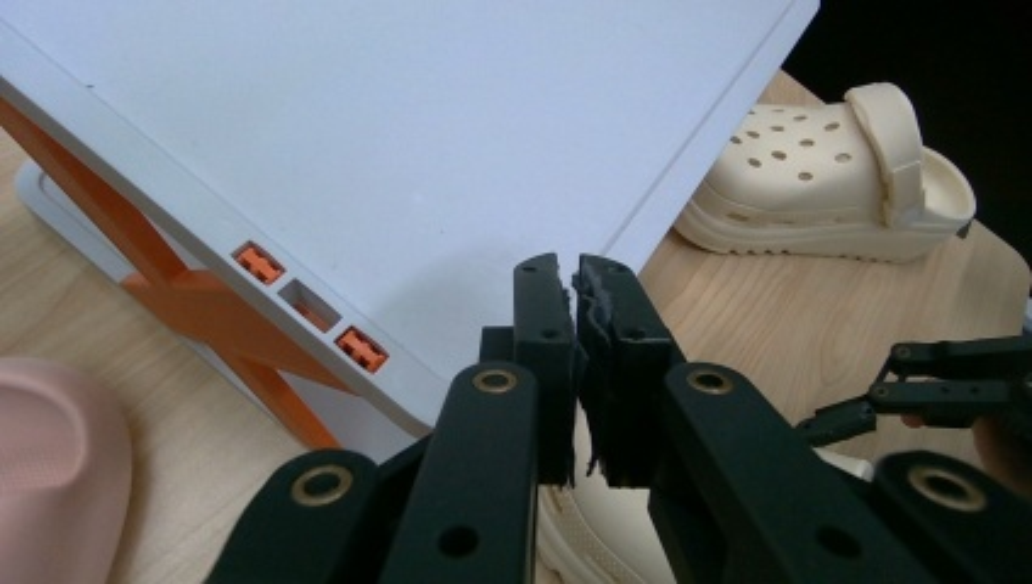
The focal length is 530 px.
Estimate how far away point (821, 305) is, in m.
0.379
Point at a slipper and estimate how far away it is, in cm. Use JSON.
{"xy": [826, 186], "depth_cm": 33.5}
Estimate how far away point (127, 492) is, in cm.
21.0
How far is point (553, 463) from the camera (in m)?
0.085
